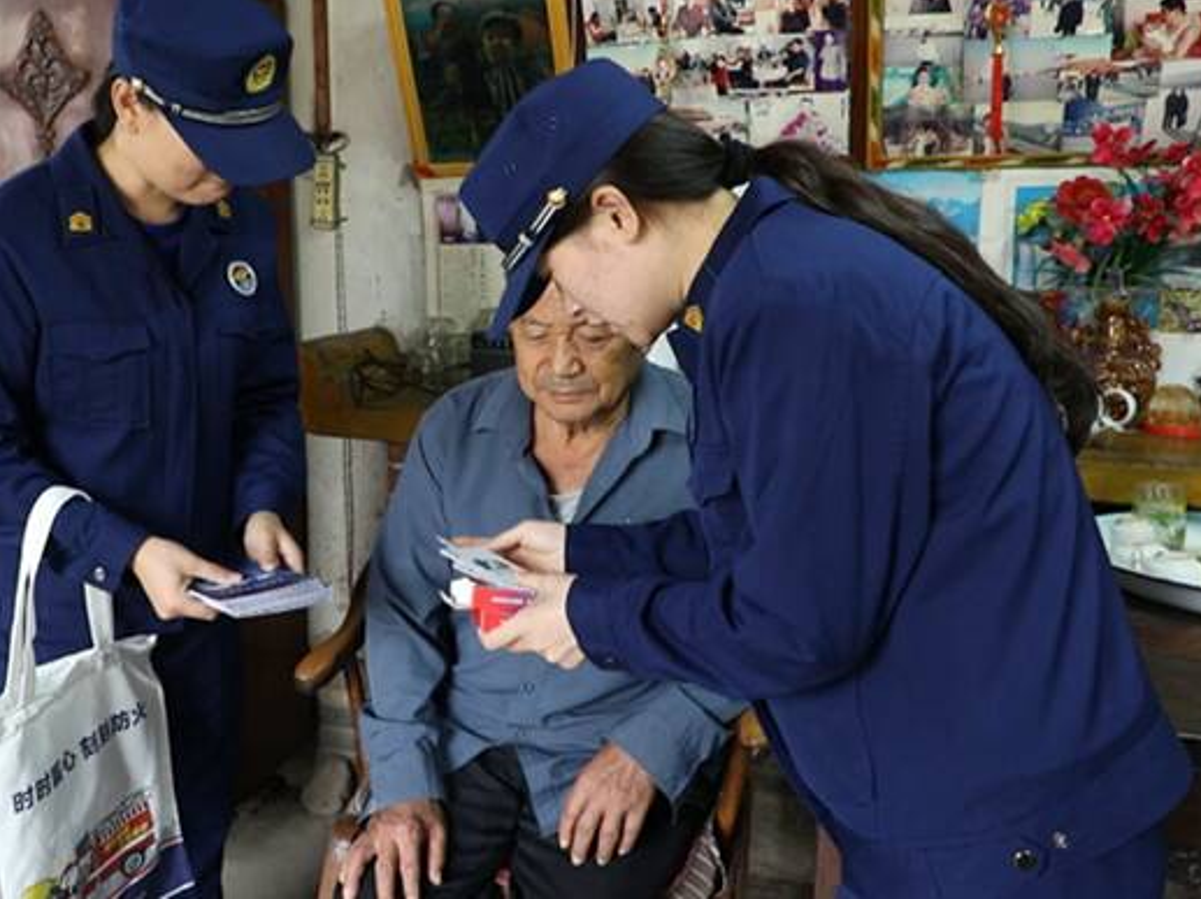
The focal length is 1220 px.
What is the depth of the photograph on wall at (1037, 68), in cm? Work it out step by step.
Endpoints: (962, 63), (1109, 57)
Actual size: about 28.9 cm
Size in the image = sqrt((1109 - 962)^2 + (63 - 57)^2) = 147 px
Depth = focal length * actual size / size in the image = 1220 * 28.9 / 147 = 239.9 cm
